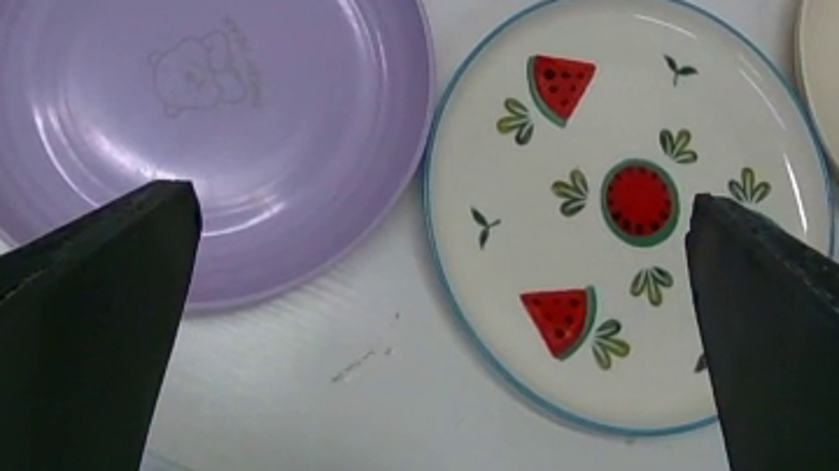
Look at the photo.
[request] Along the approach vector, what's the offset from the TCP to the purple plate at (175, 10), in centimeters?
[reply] Counting only the direction the gripper points, the purple plate at (175, 10) is ahead of the jaw tips by 20 centimeters.
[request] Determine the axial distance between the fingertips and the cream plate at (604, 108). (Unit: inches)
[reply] Only counting the approach direction, the cream plate at (604, 108) is forward of the fingertip plane by 8 inches.
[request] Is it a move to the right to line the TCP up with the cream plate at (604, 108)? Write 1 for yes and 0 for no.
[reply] 1
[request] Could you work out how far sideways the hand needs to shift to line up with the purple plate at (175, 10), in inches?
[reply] To line the gripper up with the purple plate at (175, 10), it needs to move 5 inches to the left.
